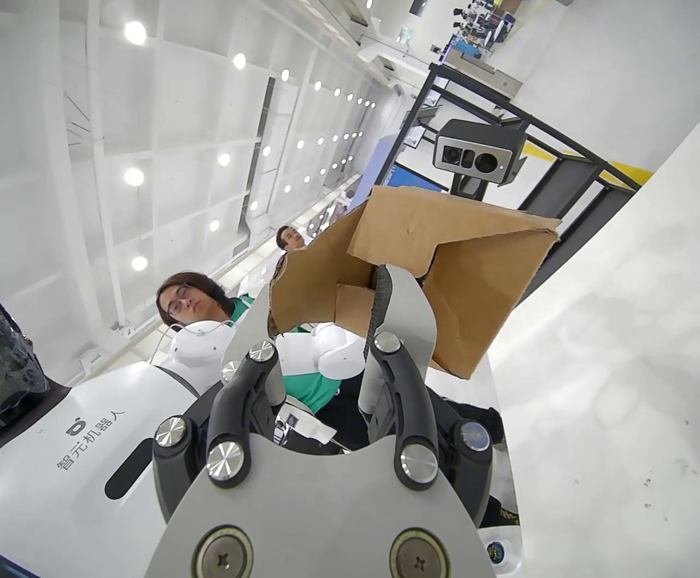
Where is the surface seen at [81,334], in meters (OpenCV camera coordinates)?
(-2.723, 0.482, 2.962)

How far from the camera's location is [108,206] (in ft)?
8.751

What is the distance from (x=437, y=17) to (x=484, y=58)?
1.103 metres

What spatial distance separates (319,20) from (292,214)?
3582 mm

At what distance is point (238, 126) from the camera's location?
365.8 cm

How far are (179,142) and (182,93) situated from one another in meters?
0.527

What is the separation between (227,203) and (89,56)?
2324 mm

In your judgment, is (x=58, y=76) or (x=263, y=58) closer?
(x=58, y=76)

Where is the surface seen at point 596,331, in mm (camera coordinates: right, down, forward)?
(378, 56, 328)

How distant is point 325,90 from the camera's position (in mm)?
5069

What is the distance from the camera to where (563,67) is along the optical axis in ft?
7.044

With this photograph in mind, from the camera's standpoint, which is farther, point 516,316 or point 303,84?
point 303,84

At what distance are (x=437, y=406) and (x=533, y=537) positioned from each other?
386 millimetres

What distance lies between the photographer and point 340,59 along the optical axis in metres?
4.885

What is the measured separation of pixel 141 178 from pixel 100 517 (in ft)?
11.365

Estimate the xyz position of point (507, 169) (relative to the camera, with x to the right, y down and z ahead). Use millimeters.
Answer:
(144, -95, 192)

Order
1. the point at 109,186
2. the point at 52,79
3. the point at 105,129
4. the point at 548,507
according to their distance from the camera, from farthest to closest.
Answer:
1. the point at 109,186
2. the point at 105,129
3. the point at 52,79
4. the point at 548,507

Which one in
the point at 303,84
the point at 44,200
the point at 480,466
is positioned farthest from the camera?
the point at 303,84

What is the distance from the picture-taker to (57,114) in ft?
6.172

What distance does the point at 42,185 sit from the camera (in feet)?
6.669

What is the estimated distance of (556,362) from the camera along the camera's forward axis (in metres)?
0.368

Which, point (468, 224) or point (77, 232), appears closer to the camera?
point (468, 224)

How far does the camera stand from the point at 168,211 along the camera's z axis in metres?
3.374
